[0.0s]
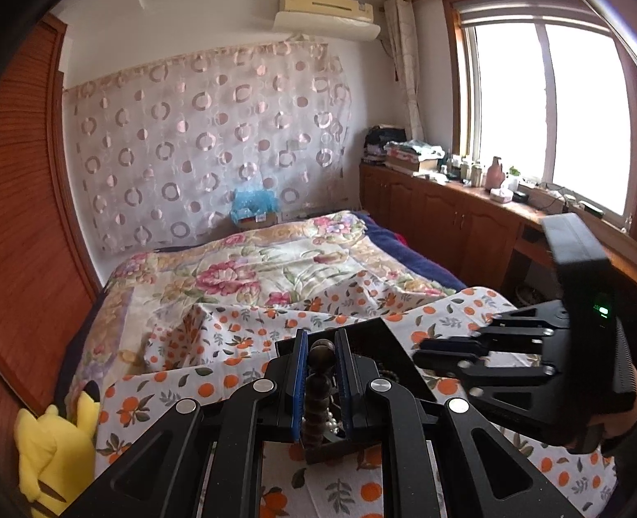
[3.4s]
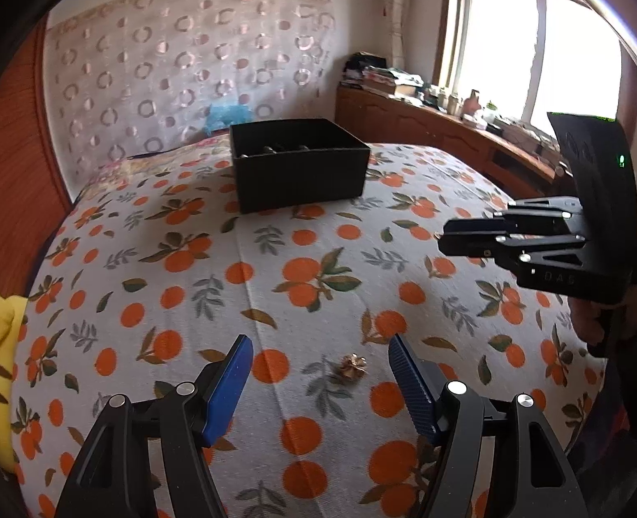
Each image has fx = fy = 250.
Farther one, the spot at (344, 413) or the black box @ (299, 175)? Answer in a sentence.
For the spot at (344, 413) versus the black box @ (299, 175), the deeper object is the black box @ (299, 175).
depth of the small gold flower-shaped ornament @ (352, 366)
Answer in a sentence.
Looking through the camera, the small gold flower-shaped ornament @ (352, 366) is about 0.13 m away.
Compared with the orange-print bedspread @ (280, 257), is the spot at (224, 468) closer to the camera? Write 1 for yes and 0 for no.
1
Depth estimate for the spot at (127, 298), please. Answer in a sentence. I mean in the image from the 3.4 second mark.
The spot at (127, 298) sits 0.15 m from the camera.
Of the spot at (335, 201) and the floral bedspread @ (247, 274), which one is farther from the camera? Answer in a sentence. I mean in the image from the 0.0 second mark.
When the floral bedspread @ (247, 274) and the spot at (335, 201) are compared by camera distance, the farther is the spot at (335, 201).
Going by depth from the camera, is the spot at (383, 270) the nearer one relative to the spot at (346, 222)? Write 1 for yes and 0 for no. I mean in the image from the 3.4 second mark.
1
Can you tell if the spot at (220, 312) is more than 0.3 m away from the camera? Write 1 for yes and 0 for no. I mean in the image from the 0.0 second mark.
1
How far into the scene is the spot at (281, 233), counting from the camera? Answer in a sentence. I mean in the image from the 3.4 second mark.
The depth of the spot at (281, 233) is 0.21 m.
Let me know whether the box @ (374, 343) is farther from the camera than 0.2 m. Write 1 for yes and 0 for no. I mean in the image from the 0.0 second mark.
1
